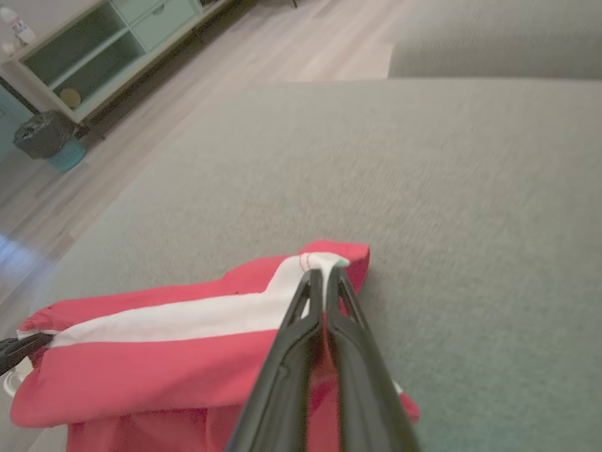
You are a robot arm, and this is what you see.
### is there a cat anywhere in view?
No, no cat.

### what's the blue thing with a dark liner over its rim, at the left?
A trash bin

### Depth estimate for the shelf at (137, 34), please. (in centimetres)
181.5

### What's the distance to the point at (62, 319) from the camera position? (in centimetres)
24.2

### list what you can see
Red and white cloth, dark gripper fingers, a grey padded surface, a trash bin, a shelf unit with drawers and a wood-look floor.

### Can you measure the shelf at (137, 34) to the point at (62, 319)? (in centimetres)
211.1

